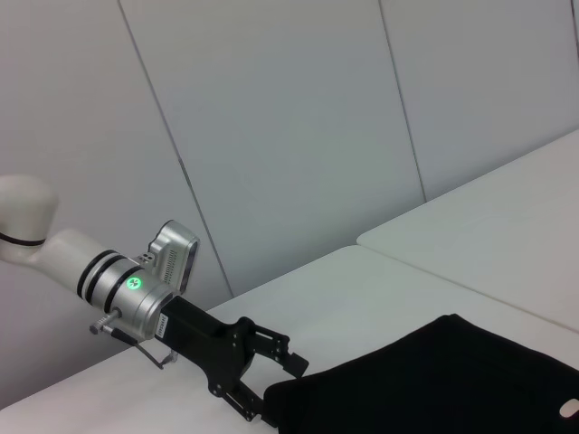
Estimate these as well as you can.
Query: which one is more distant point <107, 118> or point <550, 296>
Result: point <107, 118>
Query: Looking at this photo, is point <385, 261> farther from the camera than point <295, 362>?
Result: yes
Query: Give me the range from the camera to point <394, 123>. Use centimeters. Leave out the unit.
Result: 93.6
